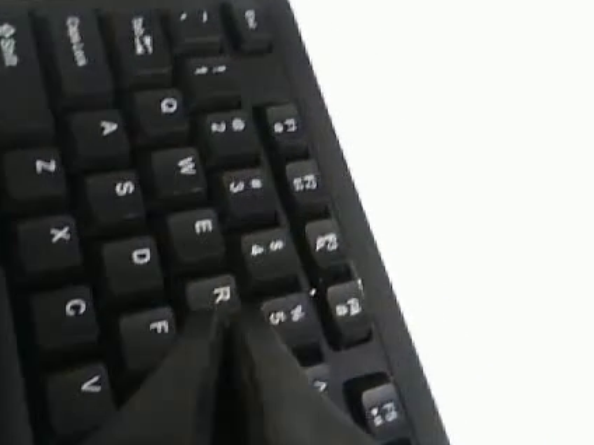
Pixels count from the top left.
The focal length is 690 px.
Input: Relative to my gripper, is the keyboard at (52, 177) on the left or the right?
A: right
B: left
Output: B
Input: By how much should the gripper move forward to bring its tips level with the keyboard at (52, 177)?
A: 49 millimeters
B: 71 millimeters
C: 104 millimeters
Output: B
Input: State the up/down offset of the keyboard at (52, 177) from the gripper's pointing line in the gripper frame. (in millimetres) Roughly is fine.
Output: 17 millimeters up
